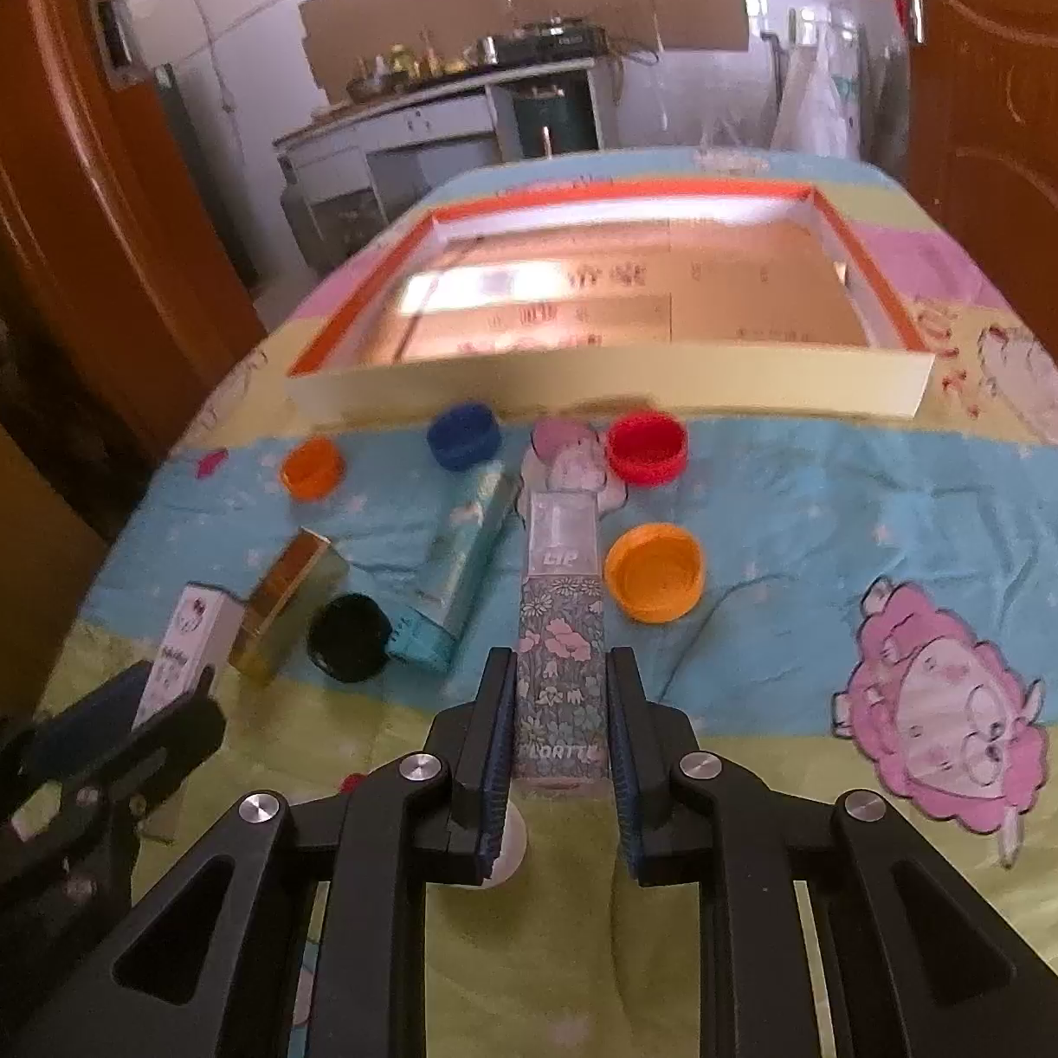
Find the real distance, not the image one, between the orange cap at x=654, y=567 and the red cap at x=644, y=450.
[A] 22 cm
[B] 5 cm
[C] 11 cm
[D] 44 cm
B
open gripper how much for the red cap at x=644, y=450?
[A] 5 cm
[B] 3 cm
B
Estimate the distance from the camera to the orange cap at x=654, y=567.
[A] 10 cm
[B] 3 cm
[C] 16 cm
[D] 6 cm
C
